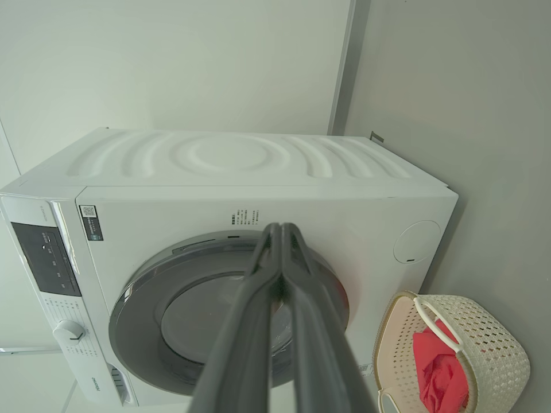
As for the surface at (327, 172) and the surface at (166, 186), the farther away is the surface at (327, 172).
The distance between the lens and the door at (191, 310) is 54.2 centimeters.
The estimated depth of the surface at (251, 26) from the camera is 87.0 centimeters.
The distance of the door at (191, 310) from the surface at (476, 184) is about 60.8 centimeters.
